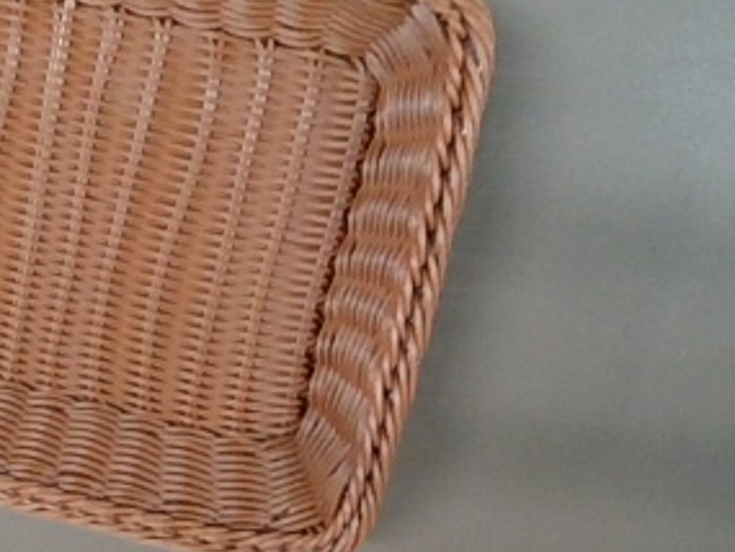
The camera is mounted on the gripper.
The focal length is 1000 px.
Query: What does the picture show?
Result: It shows part of an empty brown wicker basket on a grey surface.
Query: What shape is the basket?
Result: It looks rectangular with rounded corners.
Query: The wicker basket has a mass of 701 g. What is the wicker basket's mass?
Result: 701 g
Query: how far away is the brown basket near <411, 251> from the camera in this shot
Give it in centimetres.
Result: 39 cm.
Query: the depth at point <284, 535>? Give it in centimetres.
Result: 41 cm.
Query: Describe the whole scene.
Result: A brown woven basket with a braided rim fills the left side of the view, and the part that can be seen is empty. It sits on a plain grey surface that is a little blurry and has soft shadows. Part of the basket is cut off by the edges of the photo.
